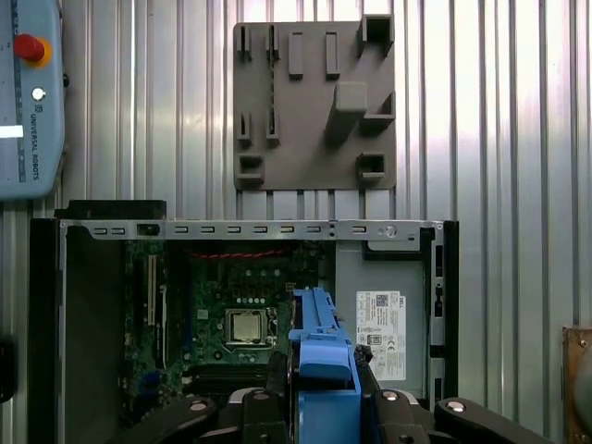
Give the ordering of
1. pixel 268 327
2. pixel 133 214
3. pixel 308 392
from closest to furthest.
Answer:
pixel 308 392, pixel 133 214, pixel 268 327

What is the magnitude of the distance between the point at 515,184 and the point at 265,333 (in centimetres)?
37.5

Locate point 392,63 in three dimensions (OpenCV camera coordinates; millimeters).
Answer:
(124, -209, 468)

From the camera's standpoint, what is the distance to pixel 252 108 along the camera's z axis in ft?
1.524

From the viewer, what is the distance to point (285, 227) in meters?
0.303

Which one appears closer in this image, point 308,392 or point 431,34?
point 308,392

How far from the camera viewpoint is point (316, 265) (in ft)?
1.502

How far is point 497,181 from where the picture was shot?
472 mm

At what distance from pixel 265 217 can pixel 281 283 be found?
8.6 cm

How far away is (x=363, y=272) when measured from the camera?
0.317 metres

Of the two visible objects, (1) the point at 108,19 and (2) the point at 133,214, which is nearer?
(2) the point at 133,214

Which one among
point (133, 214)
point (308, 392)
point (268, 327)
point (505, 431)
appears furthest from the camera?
point (268, 327)

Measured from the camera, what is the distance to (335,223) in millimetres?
304

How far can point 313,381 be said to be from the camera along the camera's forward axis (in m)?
0.125

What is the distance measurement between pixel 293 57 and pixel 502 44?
0.905ft

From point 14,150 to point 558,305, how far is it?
0.712 m

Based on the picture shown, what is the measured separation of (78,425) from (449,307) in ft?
1.157

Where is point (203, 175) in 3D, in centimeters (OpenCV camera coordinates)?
(-12.0, -6.6, 47.3)

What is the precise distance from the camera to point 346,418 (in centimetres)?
11.7

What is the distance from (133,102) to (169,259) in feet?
0.746

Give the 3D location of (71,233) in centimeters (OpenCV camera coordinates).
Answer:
(-19.6, 0.7, 31.7)

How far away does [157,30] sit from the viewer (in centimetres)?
47.7

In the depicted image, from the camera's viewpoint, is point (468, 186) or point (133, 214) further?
point (468, 186)
